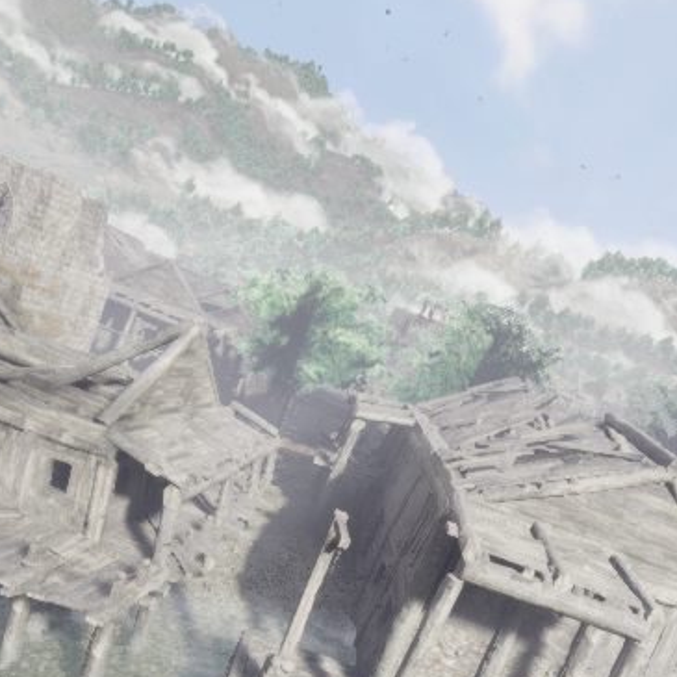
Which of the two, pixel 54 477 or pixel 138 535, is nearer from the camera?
pixel 138 535

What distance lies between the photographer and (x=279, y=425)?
119ft

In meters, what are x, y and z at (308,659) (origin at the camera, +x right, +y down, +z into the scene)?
(-0.81, 8.75, 14.96)

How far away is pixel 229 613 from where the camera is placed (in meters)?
17.9

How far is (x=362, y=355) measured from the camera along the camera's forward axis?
119 ft

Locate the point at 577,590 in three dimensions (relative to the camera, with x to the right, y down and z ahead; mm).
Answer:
(5318, 5617, 12277)

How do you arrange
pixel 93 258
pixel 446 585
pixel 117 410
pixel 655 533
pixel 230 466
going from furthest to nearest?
pixel 93 258
pixel 230 466
pixel 117 410
pixel 655 533
pixel 446 585

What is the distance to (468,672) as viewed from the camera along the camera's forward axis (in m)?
14.2

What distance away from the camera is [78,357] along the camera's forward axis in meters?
24.8

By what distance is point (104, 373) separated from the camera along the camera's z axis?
23068mm

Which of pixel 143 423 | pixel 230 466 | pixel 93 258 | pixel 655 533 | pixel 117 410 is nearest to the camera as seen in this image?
pixel 655 533

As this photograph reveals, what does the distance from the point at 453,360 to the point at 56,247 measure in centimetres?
2247

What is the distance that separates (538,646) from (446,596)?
433cm

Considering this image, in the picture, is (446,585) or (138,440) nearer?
(446,585)

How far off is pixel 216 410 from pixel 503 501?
1303 cm

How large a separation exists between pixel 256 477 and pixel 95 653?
37.7 ft

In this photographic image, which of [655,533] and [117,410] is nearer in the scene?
[655,533]

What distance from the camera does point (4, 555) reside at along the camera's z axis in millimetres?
13658

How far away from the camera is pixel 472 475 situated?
50.4 feet

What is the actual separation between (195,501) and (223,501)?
222cm

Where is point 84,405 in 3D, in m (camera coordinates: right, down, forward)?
(-7.86, 2.20, 18.55)

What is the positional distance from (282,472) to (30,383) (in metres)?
13.9

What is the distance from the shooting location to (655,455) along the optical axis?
14645 mm
